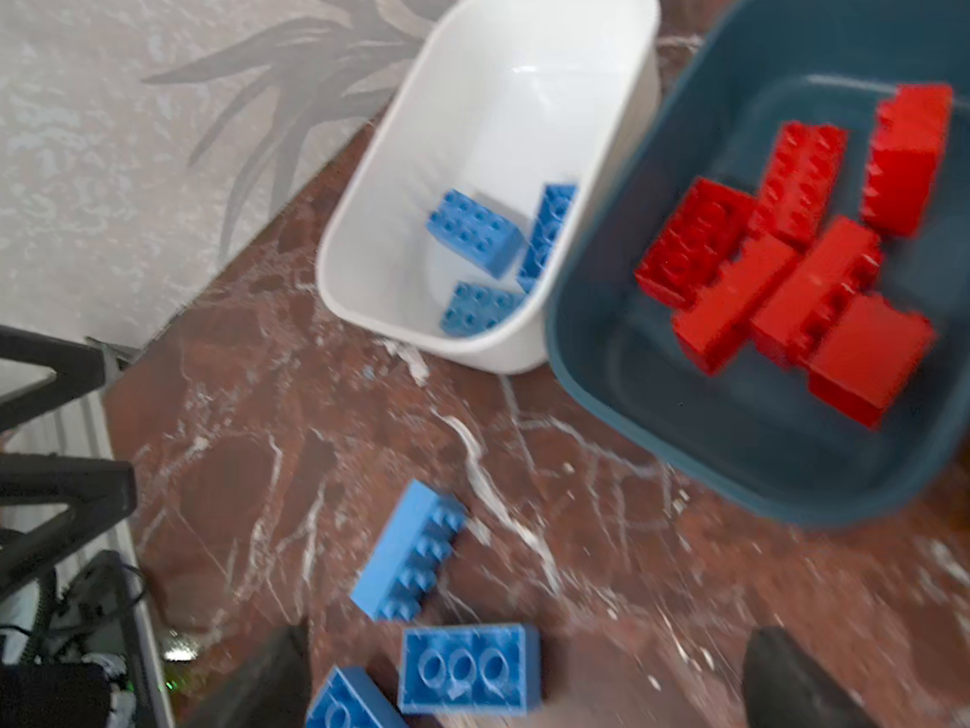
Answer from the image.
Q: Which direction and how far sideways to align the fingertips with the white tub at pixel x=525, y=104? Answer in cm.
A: 1.0 cm to the right.
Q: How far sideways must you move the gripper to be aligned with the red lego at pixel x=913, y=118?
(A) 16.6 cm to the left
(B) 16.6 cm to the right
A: B
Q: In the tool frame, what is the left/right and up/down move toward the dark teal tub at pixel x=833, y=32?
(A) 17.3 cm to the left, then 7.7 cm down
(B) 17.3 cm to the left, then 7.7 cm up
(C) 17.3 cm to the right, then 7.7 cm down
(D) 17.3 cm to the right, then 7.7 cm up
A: D
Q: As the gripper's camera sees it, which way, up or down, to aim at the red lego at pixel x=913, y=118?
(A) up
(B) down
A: A
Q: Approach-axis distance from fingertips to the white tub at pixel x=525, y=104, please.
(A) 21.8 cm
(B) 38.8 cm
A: B
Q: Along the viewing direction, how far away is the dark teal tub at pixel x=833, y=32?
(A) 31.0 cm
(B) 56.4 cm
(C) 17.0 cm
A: A
